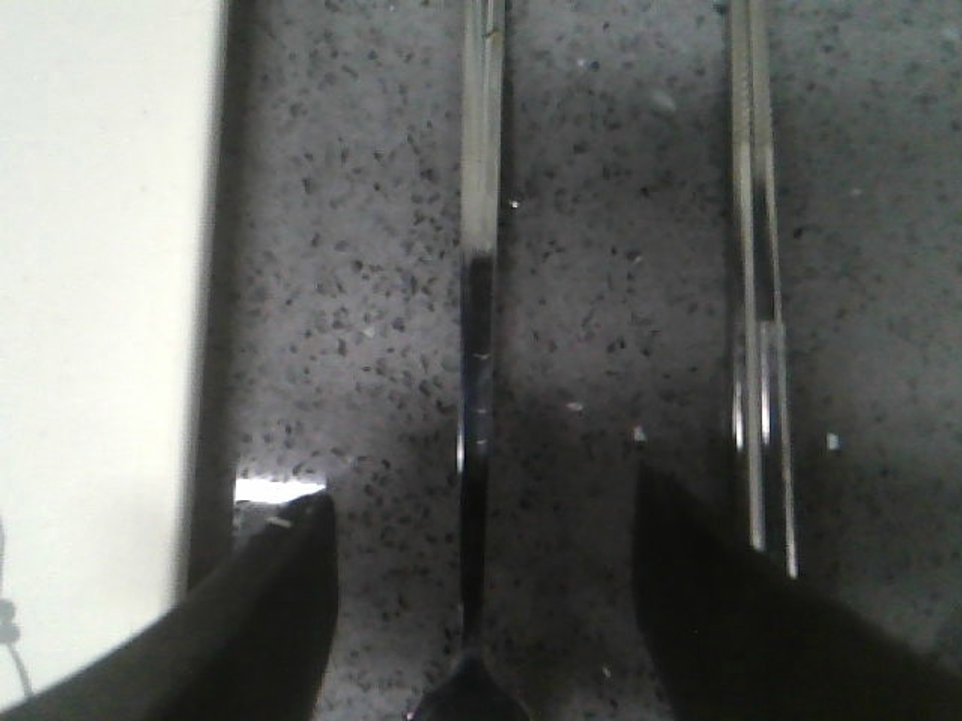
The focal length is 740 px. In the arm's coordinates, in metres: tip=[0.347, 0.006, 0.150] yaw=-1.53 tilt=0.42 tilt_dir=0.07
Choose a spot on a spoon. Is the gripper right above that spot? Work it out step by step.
Spoon: pixel (469, 697)
Going straight down, the gripper lands at: (496, 511)
Gap right in the image: about -0.006 m
Gap up in the image: about -0.031 m
Image right, in the arm's axes = (cos(yaw), sin(yaw)) = (cos(-1.53), sin(-1.53)) = (0.041, -0.999)
Image up, in the arm's axes = (-sin(yaw), cos(yaw)) = (0.999, 0.041)
Move = gap right * image right + gap up * image up = -0.006 * (0.041, -0.999) + (-0.031) * (0.999, 0.041) = (-0.031, 0.005) m
New position = tip + move = (0.347, 0.006) + (-0.031, 0.005) = (0.316, 0.011) m
Distance to move = sqrt((-0.031)^2 + 0.005^2) = 0.031 m
Lined up (within 0.02 m)? 0.031 >= 0.02, so no
